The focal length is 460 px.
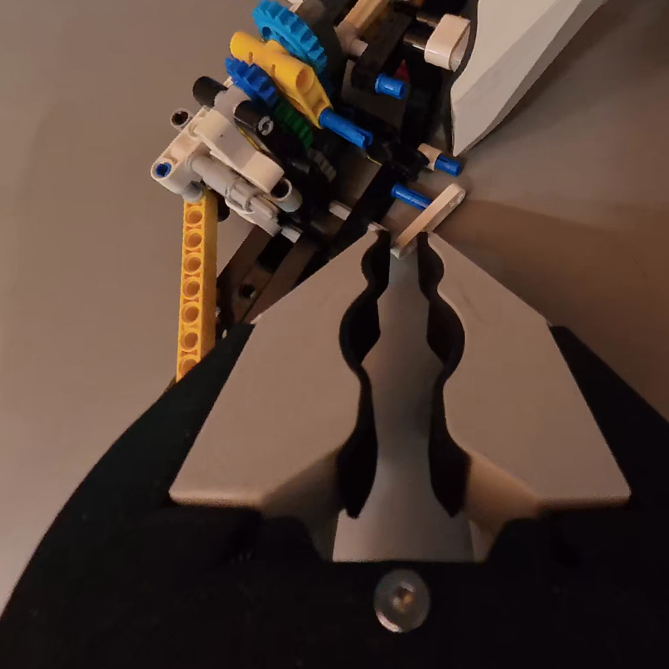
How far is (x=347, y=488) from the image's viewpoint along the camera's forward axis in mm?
75

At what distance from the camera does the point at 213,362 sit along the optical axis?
0.093 meters

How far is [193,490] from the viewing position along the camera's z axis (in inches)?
2.84

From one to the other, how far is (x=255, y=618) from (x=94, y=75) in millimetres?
243

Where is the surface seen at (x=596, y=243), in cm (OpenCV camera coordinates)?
(8.4, -2.9, 13.2)

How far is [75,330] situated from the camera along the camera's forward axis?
20.0 centimetres

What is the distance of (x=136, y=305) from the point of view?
0.627 ft

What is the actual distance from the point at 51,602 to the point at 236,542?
0.020 m

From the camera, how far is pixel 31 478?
195mm

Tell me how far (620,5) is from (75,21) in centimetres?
24.3

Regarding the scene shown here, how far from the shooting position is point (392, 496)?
0.480 ft

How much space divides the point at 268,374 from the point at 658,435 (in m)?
0.066

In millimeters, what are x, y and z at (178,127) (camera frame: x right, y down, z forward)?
(-46, -66, 148)

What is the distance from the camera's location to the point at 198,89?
0.129 m

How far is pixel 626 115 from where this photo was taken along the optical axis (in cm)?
13.3

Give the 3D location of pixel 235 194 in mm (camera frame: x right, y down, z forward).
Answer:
(-26, -41, 135)

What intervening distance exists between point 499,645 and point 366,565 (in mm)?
16
